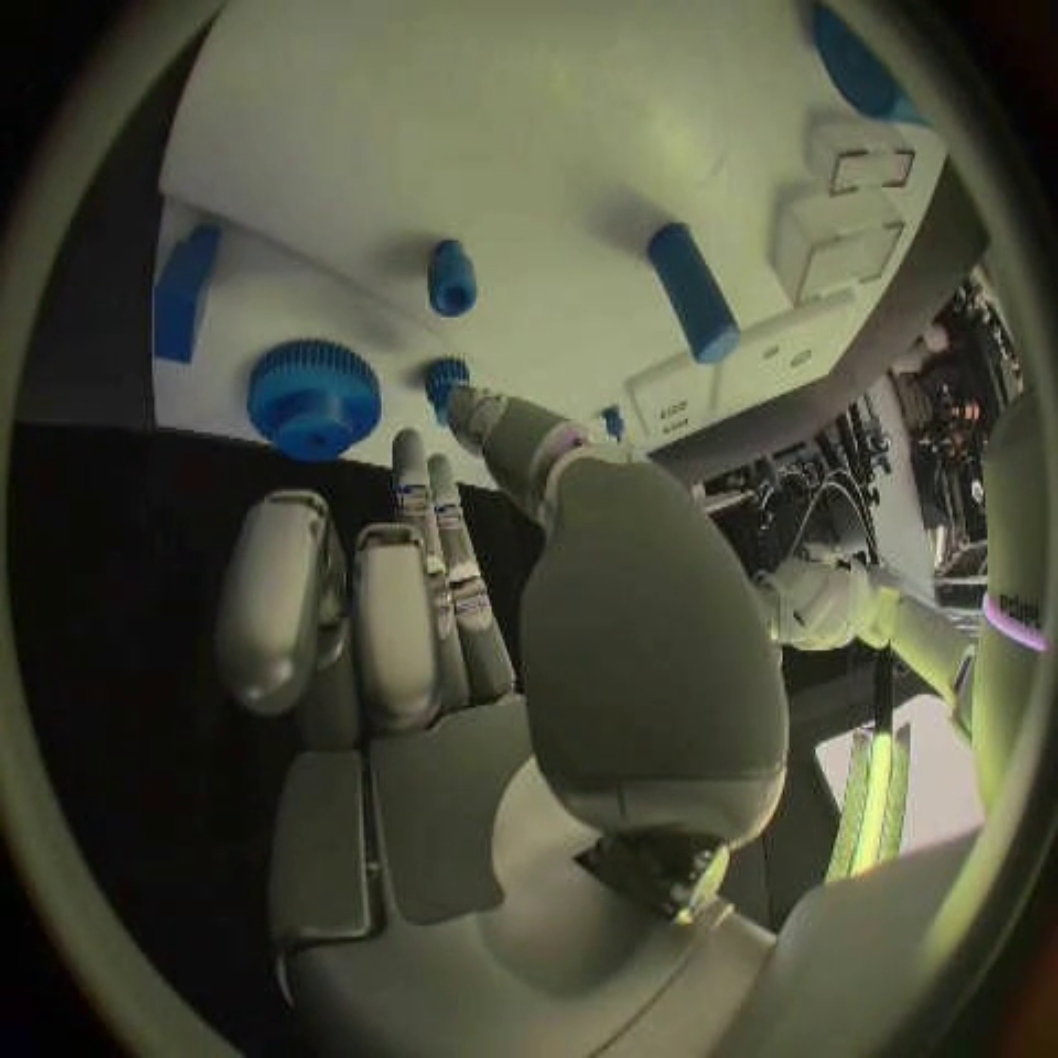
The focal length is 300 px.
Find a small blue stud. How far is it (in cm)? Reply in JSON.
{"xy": [450, 274], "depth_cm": 6.4}
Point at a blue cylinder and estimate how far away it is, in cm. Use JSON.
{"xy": [693, 289], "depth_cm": 7.2}
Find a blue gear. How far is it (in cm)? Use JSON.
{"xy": [316, 397], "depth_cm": 9.7}
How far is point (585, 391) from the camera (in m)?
0.180
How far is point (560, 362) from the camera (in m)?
0.141
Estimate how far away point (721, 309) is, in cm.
6.8
